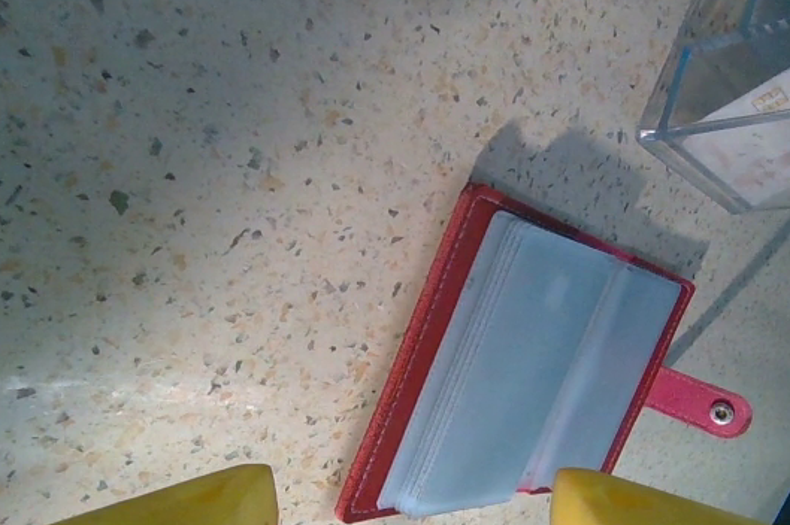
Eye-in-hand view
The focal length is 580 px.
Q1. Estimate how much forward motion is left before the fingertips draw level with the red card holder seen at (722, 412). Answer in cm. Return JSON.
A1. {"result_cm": 14.5}

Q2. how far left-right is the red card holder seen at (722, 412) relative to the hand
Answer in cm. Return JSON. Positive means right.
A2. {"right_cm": 14.2}

